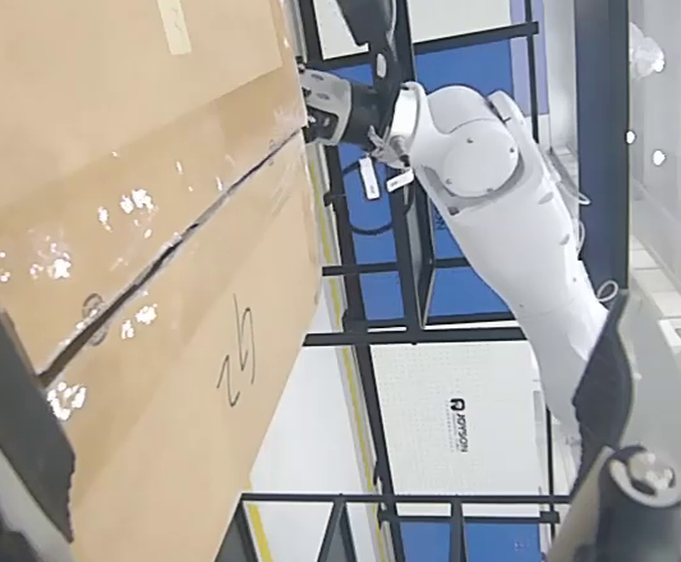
Report the depth value at the spot at (x=44, y=547). (in meters) Just the number.
Answer: 0.08
Which of these is closer to the viewer: the spot at (x=314, y=5) or the spot at (x=596, y=160)?
Answer: spot at (x=596, y=160)
which of the spot at (x=337, y=390) and the spot at (x=290, y=468) does the camera see from farther away
Answer: spot at (x=337, y=390)
How far into the scene is the spot at (x=364, y=363), counting from the camera, in meters? Just the number.
Answer: 3.47
How far would I have to move to get from the spot at (x=364, y=363) to the spot at (x=290, y=468) in a straight line, in meters? Just the number.
Answer: 0.99
Check: the spot at (x=432, y=447) nearer than 9 metres to camera? Return a boolean.
Answer: True
